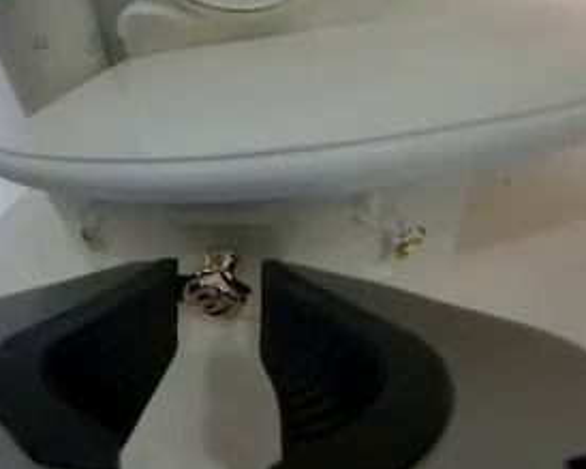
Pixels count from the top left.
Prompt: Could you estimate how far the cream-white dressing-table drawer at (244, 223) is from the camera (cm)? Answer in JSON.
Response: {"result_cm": 11.4}

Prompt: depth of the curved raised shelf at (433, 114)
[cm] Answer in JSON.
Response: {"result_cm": 8.0}

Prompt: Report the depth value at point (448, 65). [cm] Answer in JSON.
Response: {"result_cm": 10.2}

